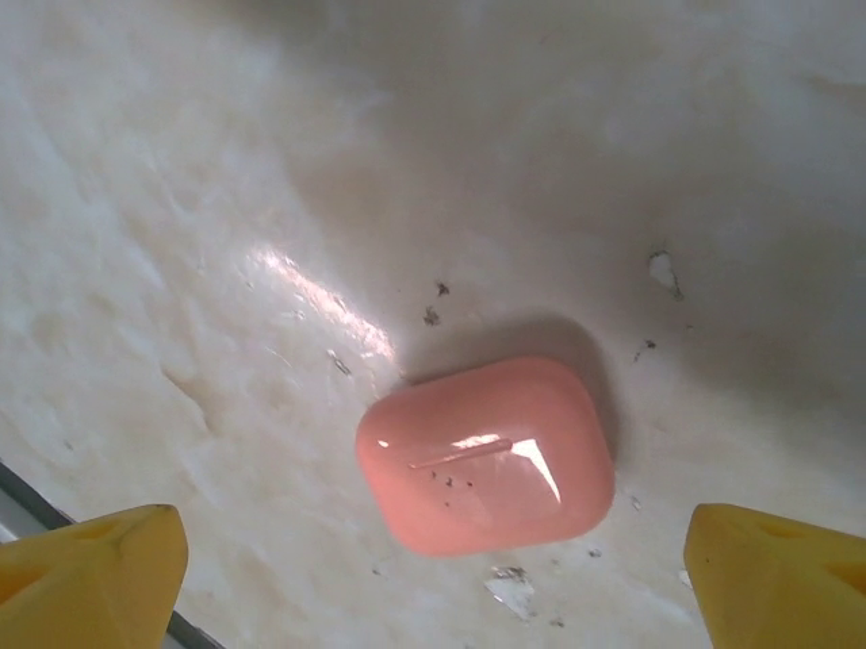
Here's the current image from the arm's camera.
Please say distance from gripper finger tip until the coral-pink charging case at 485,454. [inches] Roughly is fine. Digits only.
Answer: 1
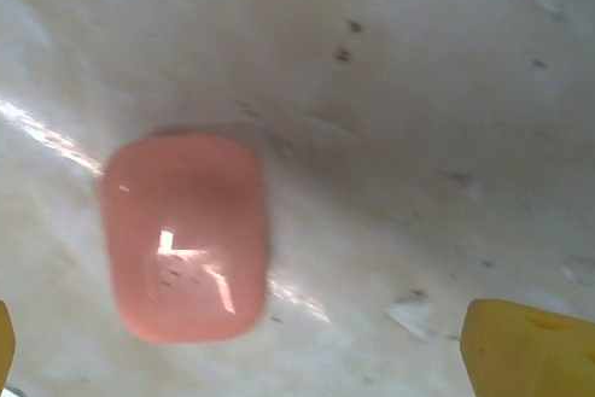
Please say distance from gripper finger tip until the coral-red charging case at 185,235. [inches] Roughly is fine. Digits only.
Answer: 2
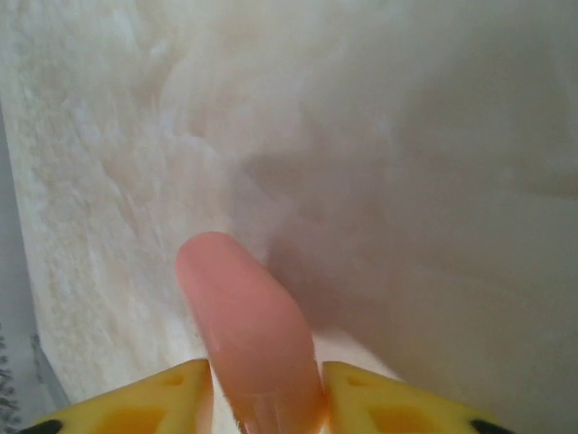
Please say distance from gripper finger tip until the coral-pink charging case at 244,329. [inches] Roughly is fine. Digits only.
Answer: 1
